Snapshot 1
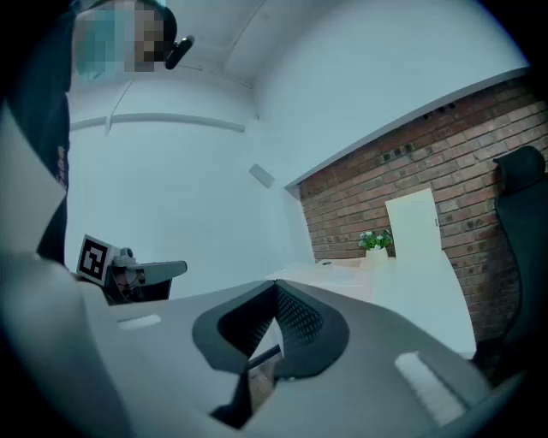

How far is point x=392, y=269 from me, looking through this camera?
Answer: 47.2 cm.
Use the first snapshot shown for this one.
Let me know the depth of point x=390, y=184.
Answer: 56.6 cm.
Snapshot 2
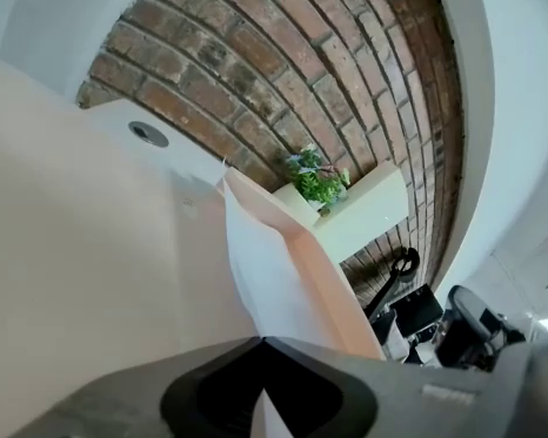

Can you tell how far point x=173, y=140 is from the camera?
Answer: 26.7 cm.
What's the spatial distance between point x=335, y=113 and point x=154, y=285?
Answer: 44.8 cm.
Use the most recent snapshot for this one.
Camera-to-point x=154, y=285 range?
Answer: 9.8 cm.
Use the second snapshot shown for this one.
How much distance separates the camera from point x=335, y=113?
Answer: 37.1 cm.
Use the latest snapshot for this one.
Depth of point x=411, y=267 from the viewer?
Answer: 77.2 cm.
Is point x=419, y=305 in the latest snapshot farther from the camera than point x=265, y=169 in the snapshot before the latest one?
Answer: Yes.
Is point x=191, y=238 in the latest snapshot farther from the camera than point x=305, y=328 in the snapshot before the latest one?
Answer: Yes.
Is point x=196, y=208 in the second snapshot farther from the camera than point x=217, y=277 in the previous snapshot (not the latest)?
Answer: No.
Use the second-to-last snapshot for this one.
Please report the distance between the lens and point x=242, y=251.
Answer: 89.5 cm.
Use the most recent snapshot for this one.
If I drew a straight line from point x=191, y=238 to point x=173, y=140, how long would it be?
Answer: 21.1 cm.
